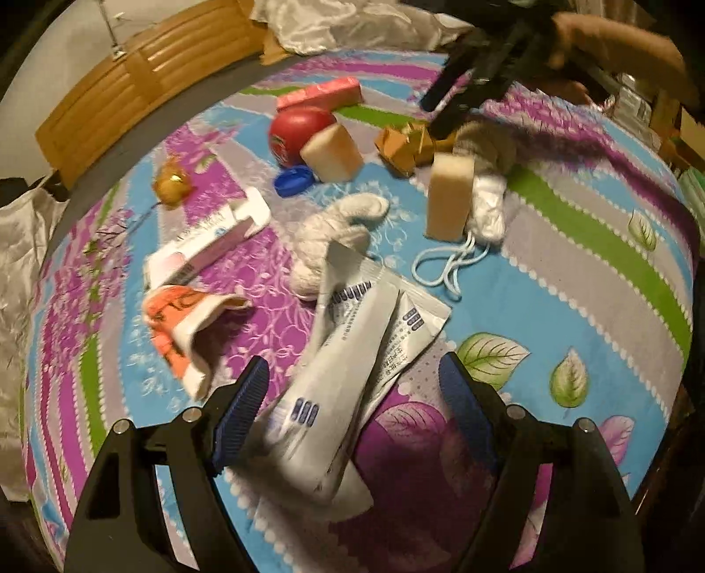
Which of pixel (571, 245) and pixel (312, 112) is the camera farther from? pixel (312, 112)
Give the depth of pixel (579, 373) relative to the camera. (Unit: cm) about 10.8 cm
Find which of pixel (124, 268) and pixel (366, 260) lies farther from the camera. pixel (124, 268)
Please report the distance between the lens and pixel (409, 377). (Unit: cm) about 13.5 cm
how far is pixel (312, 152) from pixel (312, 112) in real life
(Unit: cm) about 7.0 cm
